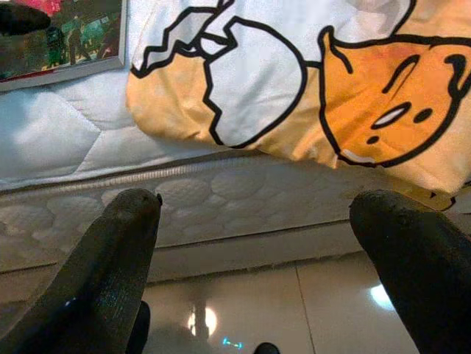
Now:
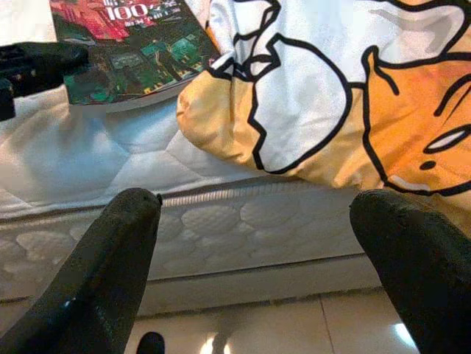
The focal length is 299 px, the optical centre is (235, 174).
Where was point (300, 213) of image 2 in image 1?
[267, 185]
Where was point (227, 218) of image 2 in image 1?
[198, 191]
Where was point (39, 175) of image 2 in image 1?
[11, 152]
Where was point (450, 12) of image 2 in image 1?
out of view
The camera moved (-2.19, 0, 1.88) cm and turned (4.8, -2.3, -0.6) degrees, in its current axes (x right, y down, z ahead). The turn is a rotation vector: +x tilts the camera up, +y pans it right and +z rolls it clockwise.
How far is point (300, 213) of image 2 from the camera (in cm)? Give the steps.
In image 1: (267, 185)
Lens distortion: small
Corrected for the turn = (267, 185) rotated by (-4.8, 2.3, 0.6) degrees = (279, 211)
Shift in x = 279 − 300 = -21 px
Pixels from centre = 279 − 235 = 44 px
Depth = (focal length × move right − pixels from centre × move ahead) ÷ shift = (299 × (-2.19) − 44 × 1.88) ÷ (-21) = (-654.81 − 82.72) ÷ (-21) = -737.53 ÷ (-21) = 35.1 cm
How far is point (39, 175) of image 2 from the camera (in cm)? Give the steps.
In image 1: (11, 152)
Lens distortion: small
Corrected for the turn = (11, 152) rotated by (-4.8, 2.3, 0.6) degrees = (30, 175)
Shift in x = 30 − 39 = -9 px, too small to triangulate
Depth by eye ≈ 29.4 cm
